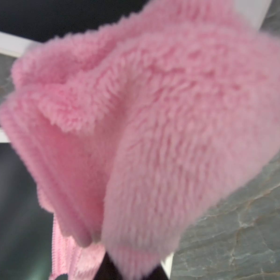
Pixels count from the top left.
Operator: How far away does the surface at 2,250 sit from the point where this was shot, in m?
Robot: 0.117 metres
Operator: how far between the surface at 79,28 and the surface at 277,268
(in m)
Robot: 0.223 metres
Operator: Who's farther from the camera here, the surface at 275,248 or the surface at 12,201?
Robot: the surface at 275,248
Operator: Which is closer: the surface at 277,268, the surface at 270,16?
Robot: the surface at 270,16
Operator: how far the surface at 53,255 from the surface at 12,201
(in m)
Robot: 0.055 metres
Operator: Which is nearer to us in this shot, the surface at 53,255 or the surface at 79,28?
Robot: the surface at 79,28
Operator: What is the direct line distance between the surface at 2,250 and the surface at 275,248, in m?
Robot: 0.219 metres
